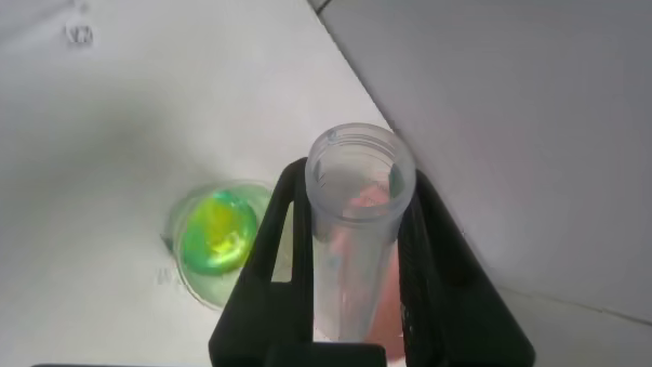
How far is the spot at pixel (421, 23) from me, looking through this camera, in cm? Answer: 28.3 cm
What is the direct line distance between the spot at pixel (18, 127) and the spot at pixel (641, 121), in cm? Answer: 41.6 cm
What's the range from the camera to the spot at pixel (149, 182), in cm? Answer: 28.2 cm
Is the separation between the spot at pixel (567, 358) and the camera under 30 cm? Answer: No
Along the viewing direction, how far away is the spot at pixel (475, 305), in cm? Answer: 7.3 cm
What is the Euclidean distance between the spot at pixel (421, 23) and the spot at pixel (30, 50), in cm? Answer: 29.3 cm
